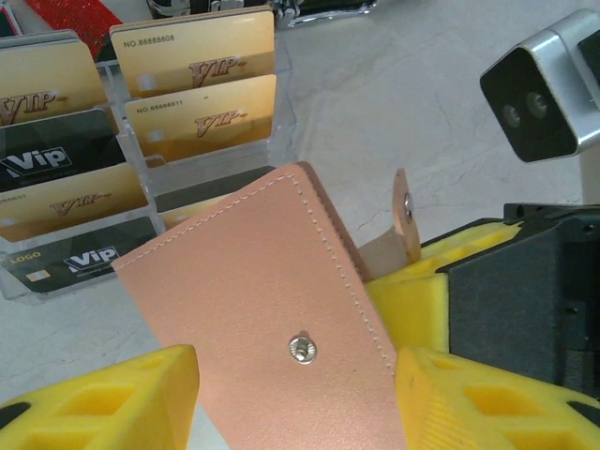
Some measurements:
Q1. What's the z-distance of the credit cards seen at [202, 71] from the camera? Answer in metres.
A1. about 0.208m

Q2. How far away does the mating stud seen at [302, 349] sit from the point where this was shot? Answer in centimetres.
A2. about 11.2cm

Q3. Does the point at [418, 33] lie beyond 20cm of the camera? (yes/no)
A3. yes

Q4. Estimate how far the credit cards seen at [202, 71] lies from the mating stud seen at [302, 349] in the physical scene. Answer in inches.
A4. about 6.6in

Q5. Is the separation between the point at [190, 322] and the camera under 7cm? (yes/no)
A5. no

